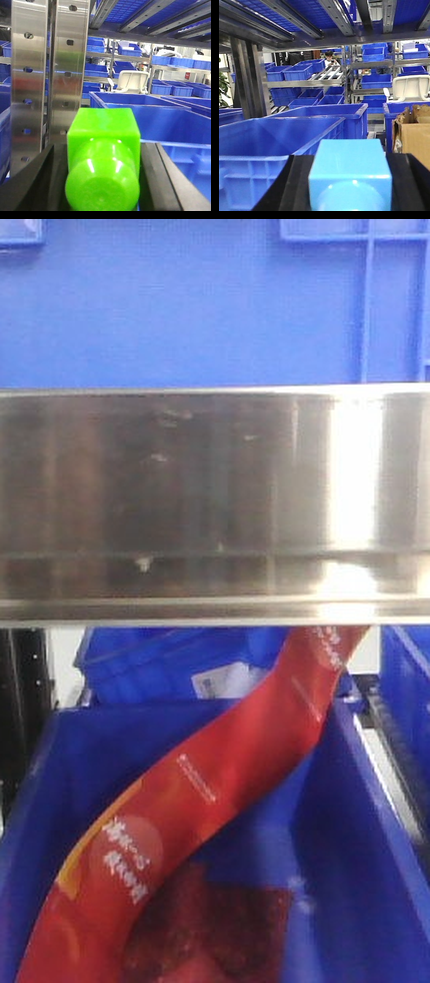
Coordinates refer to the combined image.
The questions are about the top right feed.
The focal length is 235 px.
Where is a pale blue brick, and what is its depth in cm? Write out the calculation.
Location: (350, 168)
Opposite edges: (309, 184), (391, 184)
Apparent size = 391 - 309 = 82 px
Physical size ≈ 3.0 cm
Distance = focal length * physical size / apparent size = 235 * 3.0 / 82 = 8.6 cm
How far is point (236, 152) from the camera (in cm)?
68.7
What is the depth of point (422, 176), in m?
0.092
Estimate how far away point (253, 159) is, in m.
0.333
